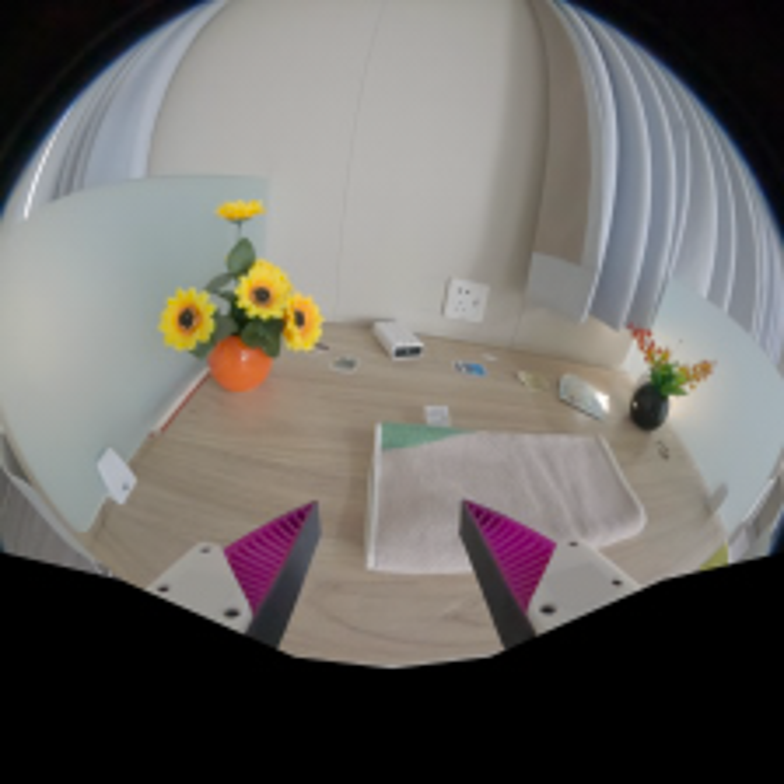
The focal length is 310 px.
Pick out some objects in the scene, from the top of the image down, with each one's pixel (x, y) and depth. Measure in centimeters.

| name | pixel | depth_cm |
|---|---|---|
| yellow sunflower | [236, 211] | 28.0 |
| yellow sunflower | [264, 292] | 31.8 |
| white wall socket | [467, 299] | 62.7 |
| yellow sunflower | [187, 320] | 27.1 |
| yellow sunflower | [302, 323] | 35.7 |
| white box device | [400, 344] | 56.4 |
| orange vase | [236, 365] | 37.9 |
| black vase | [649, 407] | 46.3 |
| white paper tag | [435, 414] | 44.9 |
| folded beige towel | [558, 484] | 32.8 |

